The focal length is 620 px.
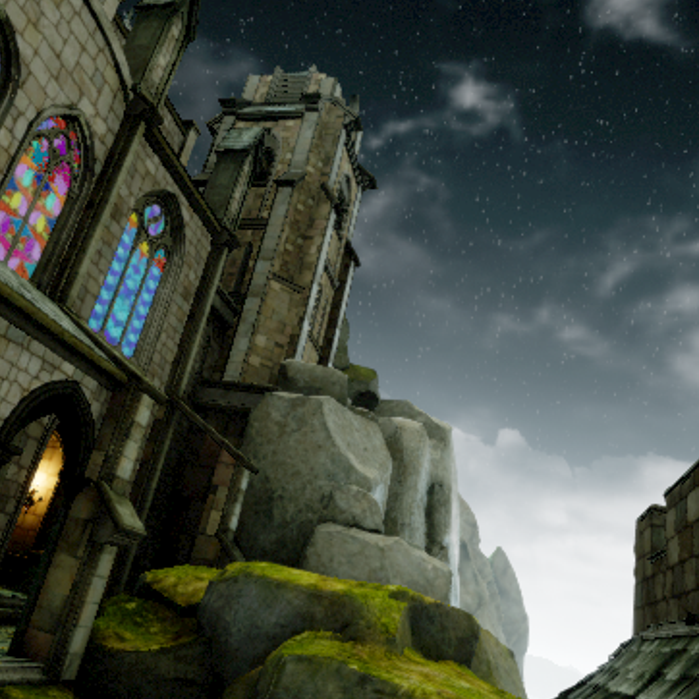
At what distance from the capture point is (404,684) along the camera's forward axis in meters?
9.16

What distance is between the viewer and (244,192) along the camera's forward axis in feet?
76.0

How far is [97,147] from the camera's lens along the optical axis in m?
15.3

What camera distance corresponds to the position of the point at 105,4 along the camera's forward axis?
1883 centimetres

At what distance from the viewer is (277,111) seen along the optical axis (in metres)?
28.1

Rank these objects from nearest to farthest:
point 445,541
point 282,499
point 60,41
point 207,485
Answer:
point 60,41
point 282,499
point 207,485
point 445,541

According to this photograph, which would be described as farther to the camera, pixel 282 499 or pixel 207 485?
pixel 207 485

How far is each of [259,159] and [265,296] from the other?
5.33 meters

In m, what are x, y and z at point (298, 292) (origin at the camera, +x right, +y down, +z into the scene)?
(-2.17, -2.29, 24.73)

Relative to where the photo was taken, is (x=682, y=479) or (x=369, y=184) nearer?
(x=682, y=479)

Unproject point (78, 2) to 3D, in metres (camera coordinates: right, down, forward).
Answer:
(-6.52, -8.26, 14.24)

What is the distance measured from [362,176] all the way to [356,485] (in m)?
17.8

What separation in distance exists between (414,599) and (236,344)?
12.9m

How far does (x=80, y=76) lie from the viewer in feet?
47.7

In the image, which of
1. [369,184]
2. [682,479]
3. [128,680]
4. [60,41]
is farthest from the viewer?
[369,184]

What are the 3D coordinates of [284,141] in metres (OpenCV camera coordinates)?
(-3.04, -9.33, 27.59)

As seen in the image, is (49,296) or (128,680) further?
(49,296)

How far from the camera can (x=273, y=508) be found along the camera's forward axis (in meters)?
19.0

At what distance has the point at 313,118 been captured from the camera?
27760 millimetres

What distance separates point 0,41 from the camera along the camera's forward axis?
40.7ft

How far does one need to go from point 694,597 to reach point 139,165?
16065mm

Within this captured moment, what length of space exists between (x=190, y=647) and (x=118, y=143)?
12287mm

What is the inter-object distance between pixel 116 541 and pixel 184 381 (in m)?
8.74
